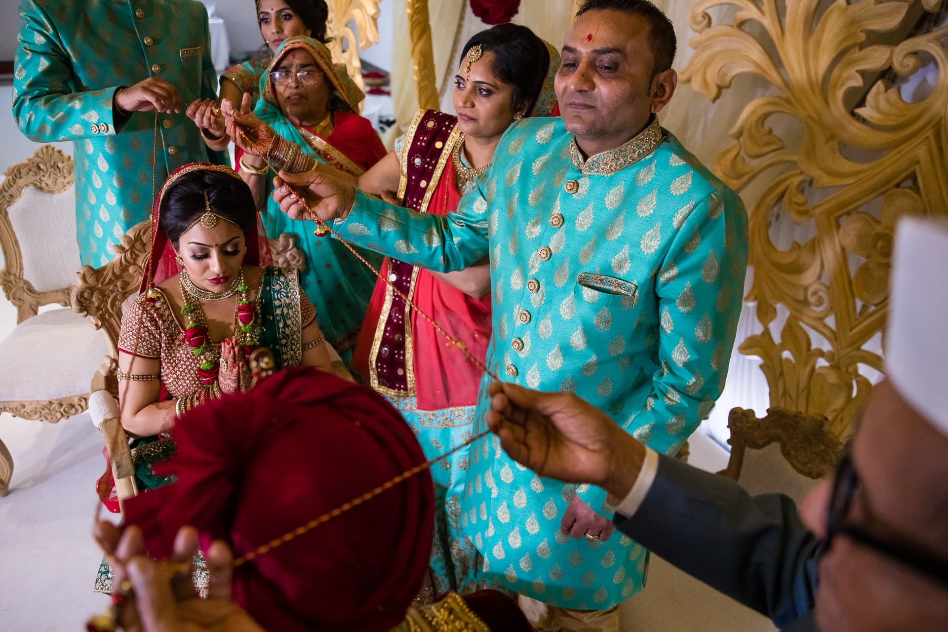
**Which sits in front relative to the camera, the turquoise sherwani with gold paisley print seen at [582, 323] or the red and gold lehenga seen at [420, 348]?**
I'd say the turquoise sherwani with gold paisley print.

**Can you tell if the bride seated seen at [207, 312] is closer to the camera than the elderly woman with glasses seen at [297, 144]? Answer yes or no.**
yes

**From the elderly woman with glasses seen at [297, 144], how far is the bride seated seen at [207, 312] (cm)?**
63.7cm or so.

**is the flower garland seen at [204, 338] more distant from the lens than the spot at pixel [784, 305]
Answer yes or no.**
no

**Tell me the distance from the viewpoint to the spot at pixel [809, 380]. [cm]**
243.8cm from the camera.

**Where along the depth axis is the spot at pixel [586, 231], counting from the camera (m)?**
Looks like 1.643m.

